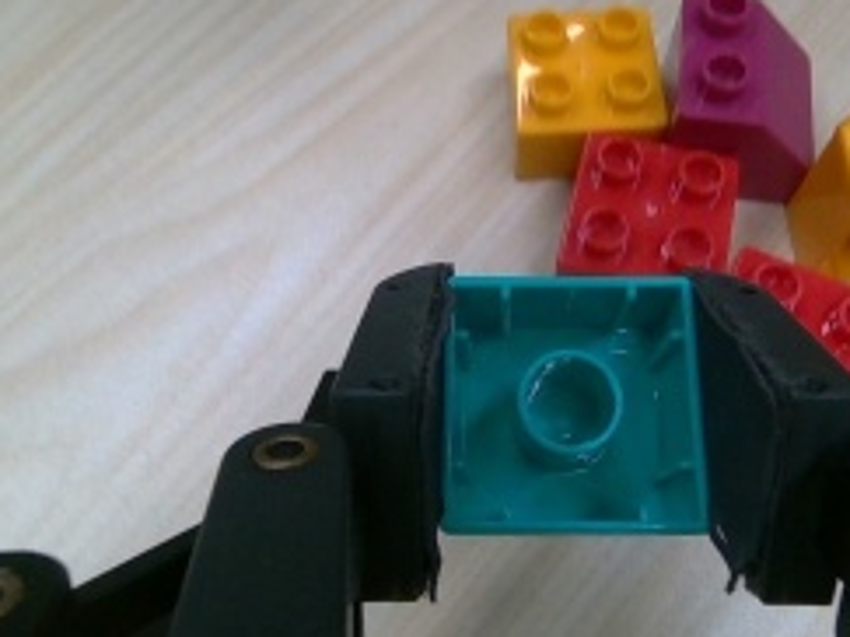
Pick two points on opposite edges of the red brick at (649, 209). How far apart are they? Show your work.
Physical size ≈ 3.1 cm
Edges: (571, 201), (731, 218)
Size in the image = √((731 - 571)² + (218 - 201)²) = 161 px
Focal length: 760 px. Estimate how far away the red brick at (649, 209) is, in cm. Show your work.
Distance = focal length × physical size / size in the image = 760 × 3.1 / 161 = 14.6 cm
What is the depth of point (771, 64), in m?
0.154
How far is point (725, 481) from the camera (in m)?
0.086
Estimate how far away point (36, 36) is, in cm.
19.4
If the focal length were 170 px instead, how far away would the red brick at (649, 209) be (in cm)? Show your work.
Distance = focal length × physical size / size in the image = 170 × 3.1 / 161 = 3.3 cm
